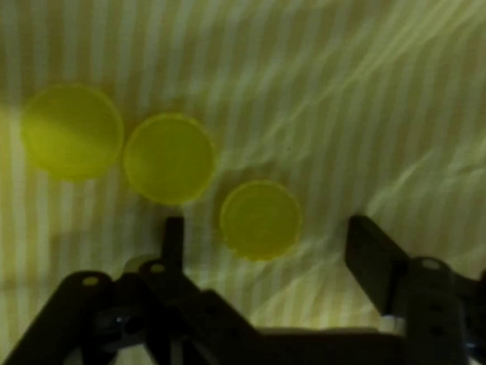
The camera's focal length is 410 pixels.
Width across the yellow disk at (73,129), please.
31 millimeters
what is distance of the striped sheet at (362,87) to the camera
147 millimeters
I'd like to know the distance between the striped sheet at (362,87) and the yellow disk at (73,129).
102 millimeters
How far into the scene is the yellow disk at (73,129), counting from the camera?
131 millimeters
